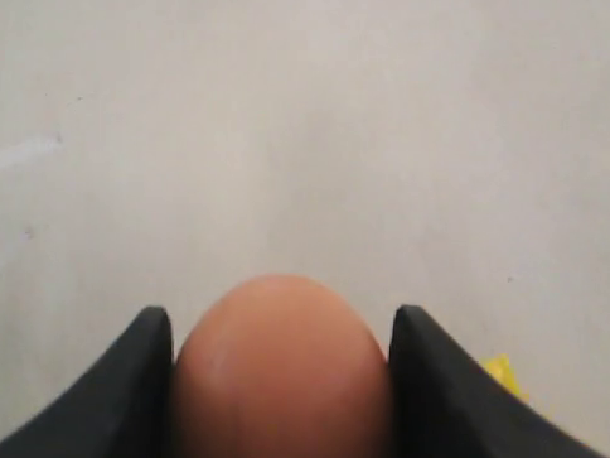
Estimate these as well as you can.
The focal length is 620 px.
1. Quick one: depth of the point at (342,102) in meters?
0.374
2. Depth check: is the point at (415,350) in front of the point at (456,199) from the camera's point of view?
yes
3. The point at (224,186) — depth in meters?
0.357
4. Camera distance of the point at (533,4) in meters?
0.384
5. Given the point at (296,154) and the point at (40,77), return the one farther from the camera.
point at (40,77)
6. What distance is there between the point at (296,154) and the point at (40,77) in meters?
0.228
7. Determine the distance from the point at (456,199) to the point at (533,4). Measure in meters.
0.155
